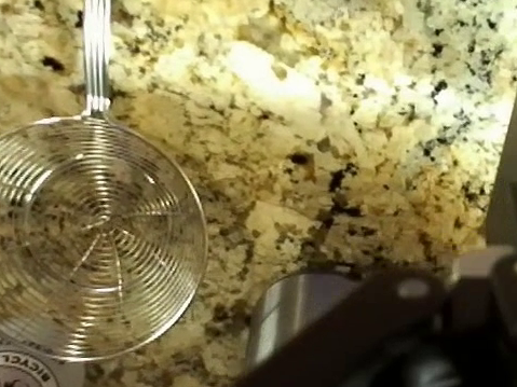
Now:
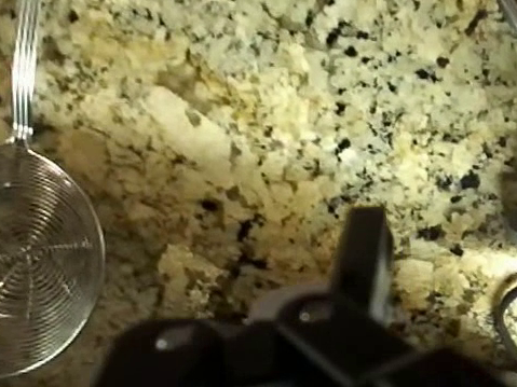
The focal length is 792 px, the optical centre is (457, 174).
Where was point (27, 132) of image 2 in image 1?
[103, 103]
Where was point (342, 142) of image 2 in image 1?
[439, 84]
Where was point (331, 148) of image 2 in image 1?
[427, 91]
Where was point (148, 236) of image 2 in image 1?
[235, 195]
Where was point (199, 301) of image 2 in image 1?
[291, 253]
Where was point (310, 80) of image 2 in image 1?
[405, 23]
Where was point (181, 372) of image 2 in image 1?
on the gripper
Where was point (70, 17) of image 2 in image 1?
out of view
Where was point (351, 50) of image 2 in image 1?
out of view
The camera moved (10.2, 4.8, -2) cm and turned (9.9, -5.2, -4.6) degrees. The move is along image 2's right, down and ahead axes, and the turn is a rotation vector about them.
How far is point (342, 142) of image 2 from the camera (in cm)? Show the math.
Match in image 1: (439, 84)
Lens distortion: small
Without the rotation = (439, 84) rotated by (-9.9, 5.2, 4.6) degrees = (513, 223)
Shift in x = 513 - 342 = 171 px
Pixels from centre = 513 - 457 = 56 px
Depth = (focal length × move right - pixels from centre × move ahead) / shift = (792 × 10.2 - 56 × (-2)) / 171 = (8078.4 - (-112)) / 171 = 8190.4 / 171 = 47.9 cm
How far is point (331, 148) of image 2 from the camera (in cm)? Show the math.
Match in image 1: (427, 91)
Lens distortion: small
Without the rotation = (427, 91) rotated by (-9.9, 5.2, 4.6) degrees = (500, 229)
Shift in x = 500 - 331 = 169 px
Pixels from centre = 500 - 457 = 43 px
Depth = (focal length × move right - pixels from centre × move ahead) / shift = (792 × 10.2 - 43 × (-2)) / 169 = (8078.4 - (-86)) / 169 = 8164.4 / 169 = 48.3 cm
